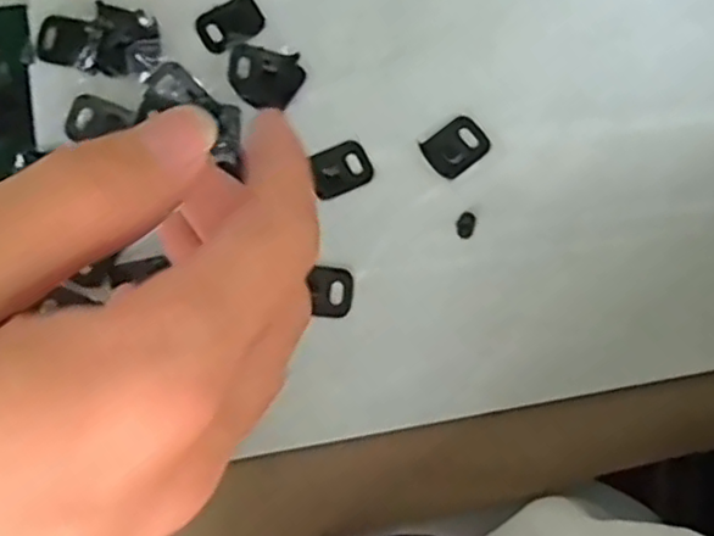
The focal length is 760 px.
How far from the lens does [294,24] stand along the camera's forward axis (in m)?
0.463

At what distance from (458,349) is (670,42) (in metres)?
0.236

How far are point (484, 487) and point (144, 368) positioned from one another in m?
0.348

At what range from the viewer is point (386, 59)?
0.473m

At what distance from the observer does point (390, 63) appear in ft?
1.552

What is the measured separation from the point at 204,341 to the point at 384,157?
347 mm

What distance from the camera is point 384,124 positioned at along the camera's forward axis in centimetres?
46.4

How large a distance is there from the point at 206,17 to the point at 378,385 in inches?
9.76

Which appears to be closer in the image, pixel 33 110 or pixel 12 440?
pixel 12 440

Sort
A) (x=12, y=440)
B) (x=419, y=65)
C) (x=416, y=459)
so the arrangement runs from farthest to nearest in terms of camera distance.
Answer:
(x=419, y=65) → (x=416, y=459) → (x=12, y=440)

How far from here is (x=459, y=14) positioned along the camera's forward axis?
484 millimetres

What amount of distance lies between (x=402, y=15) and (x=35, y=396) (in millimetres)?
419

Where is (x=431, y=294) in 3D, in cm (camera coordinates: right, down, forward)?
(4.4, 1.5, 44.8)

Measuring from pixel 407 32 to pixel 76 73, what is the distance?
8.01 inches

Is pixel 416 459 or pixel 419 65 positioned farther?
pixel 419 65

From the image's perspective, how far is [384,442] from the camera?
1.425 feet

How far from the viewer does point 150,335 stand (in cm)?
11.8

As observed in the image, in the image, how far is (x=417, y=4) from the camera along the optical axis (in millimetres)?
479

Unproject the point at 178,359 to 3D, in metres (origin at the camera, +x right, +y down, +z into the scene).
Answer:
(-0.028, 0.014, 0.119)

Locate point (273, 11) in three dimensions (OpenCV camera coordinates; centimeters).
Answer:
(-5.1, -15.7, 46.4)

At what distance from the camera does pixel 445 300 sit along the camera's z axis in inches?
17.60

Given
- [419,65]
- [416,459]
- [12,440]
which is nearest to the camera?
[12,440]
